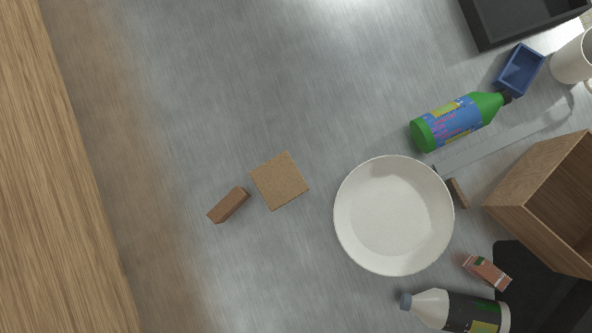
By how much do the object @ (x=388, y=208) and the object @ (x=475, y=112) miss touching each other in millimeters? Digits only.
17
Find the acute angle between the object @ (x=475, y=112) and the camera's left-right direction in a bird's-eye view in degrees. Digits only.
25
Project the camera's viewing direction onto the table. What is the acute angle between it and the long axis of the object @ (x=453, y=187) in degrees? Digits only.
27
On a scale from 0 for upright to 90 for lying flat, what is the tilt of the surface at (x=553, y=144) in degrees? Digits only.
0
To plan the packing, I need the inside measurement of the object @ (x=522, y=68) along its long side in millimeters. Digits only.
74
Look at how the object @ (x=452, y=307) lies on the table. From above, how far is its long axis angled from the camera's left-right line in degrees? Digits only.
12
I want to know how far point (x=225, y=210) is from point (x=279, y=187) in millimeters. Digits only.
99
